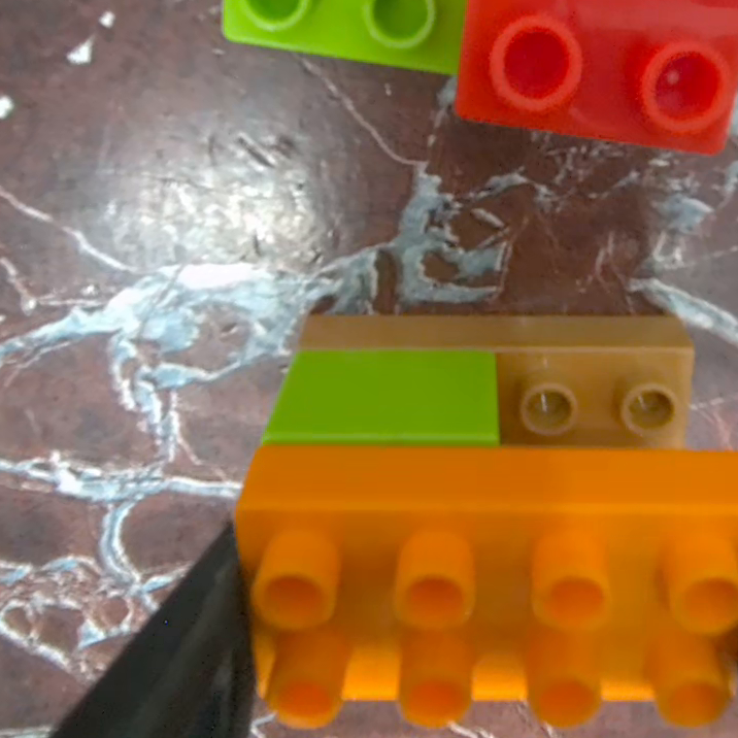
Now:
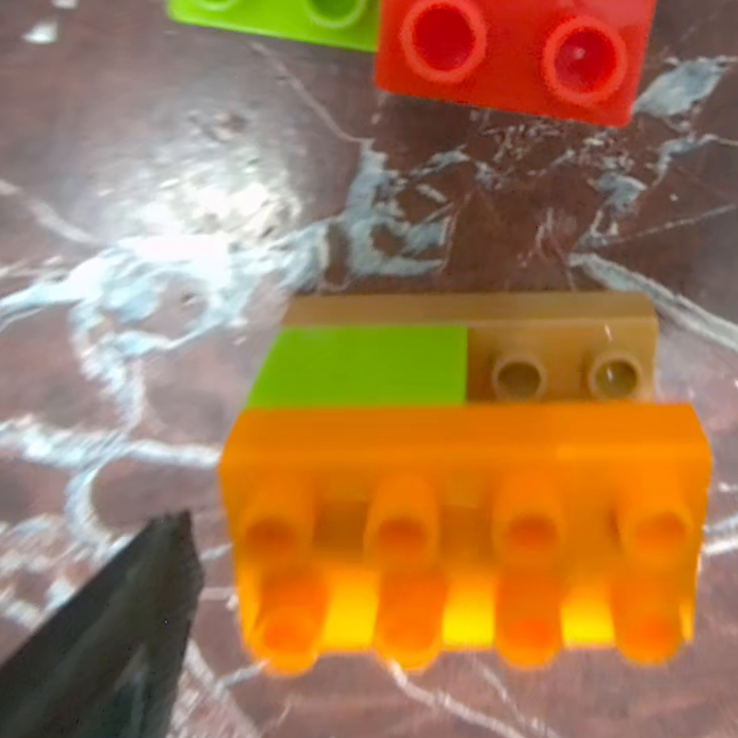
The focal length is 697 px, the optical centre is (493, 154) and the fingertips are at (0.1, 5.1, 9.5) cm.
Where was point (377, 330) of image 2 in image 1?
[397, 355]
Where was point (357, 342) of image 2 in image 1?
[376, 369]
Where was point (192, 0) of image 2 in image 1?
[249, 19]
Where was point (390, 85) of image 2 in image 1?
[472, 111]
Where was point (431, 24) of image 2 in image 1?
[523, 47]
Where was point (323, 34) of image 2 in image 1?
[387, 55]
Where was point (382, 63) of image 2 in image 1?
[464, 88]
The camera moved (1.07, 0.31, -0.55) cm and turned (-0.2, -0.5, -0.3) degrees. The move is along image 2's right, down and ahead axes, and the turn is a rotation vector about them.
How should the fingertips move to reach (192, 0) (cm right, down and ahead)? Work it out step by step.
Same point in image 1: (249, 19)
Lens distortion: small
With the camera's turn undone = (249, 19) rotated by (0.2, 0.5, 0.3) degrees = (256, 16)
Disparity in x = 256 - 192 = 64 px
Pixels from centre = 256 - 493 = -237 px
Depth = (focal length * move right - pixels from centre * move ahead) / disparity = (697 * 1.07 - (-237) * (-0.55)) / 64 = (745.79 - 130.35) / 64 = 615.44 / 64 = 9.6 cm
Right of the camera = (x - centre x) * depth / focal length = (192 - 493) * 9.6 / 697 = -4.1 cm
Down from the camera = (y - centre y) * depth / focal length = (0 - 154) * 9.6 / 697 = -2.1 cm
Offset = (right, down, depth) - fingertips = (-4.1, -2.1, 9.6) - (0.1, 5.1, 9.5) = (-4.2, -7.2, 0.1) cm
Between the fingers? no
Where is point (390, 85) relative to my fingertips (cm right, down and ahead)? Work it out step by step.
Same point in image 1: (472, 111)
Lens distortion: small
With the camera's turn undone = (472, 111) rotated by (0.2, 0.5, 0.3) degrees = (478, 108)
Disparity in x = 478 - 390 = 88 px
Pixels from centre = 478 - 493 = -15 px
Depth = (focal length * move right - pixels from centre * move ahead) / disparity = (697 * 1.07 - (-15) * (-0.55)) / 88 = (745.79 - 8.25) / 88 = 737.54 / 88 = 8.4 cm
Right of the camera = (x - centre x) * depth / focal length = (390 - 493) * 8.4 / 697 = -1.2 cm
Down from the camera = (y - centre y) * depth / focal length = (85 - 154) * 8.4 / 697 = -0.8 cm
Offset = (right, down, depth) - fingertips = (-1.2, -0.8, 8.4) - (0.1, 5.1, 9.5) = (-1.3, -5.9, -1.1) cm
Between the fingers? no
